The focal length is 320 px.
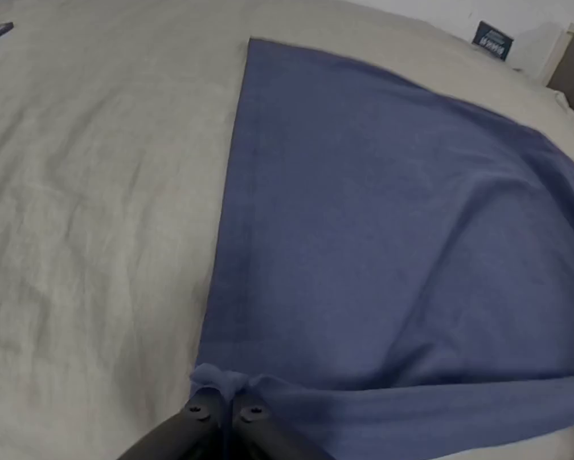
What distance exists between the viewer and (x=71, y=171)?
196 mm

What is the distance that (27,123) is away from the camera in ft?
0.711

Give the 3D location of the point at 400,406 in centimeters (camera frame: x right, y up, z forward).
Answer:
(5.8, -8.3, 13.7)

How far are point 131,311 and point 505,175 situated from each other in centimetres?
40.5

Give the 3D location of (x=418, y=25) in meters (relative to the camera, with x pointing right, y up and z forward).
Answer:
(0.436, 0.632, 0.845)

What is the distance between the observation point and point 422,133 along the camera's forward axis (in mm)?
335

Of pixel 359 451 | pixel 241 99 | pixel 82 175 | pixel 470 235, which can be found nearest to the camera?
pixel 359 451

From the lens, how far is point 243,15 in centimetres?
48.1

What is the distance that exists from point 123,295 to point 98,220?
0.057 m

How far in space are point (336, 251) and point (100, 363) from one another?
5.97 inches

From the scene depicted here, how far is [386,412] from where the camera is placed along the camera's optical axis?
0.441 ft

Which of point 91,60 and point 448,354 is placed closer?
point 448,354

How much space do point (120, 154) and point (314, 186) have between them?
5.81 inches

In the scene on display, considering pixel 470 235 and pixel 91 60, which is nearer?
pixel 470 235

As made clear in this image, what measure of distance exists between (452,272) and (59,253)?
26.4 cm

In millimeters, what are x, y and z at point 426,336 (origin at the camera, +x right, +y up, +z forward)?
(86, -61, 179)

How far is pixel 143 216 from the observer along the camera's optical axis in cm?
18.7

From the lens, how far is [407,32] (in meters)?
0.698

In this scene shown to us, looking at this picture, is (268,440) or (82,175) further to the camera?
(82,175)

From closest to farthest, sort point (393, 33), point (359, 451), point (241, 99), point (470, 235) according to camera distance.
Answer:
1. point (359, 451)
2. point (470, 235)
3. point (241, 99)
4. point (393, 33)

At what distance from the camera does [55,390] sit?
0.374 ft

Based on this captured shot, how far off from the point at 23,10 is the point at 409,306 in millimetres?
891

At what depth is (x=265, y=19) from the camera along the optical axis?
484 millimetres
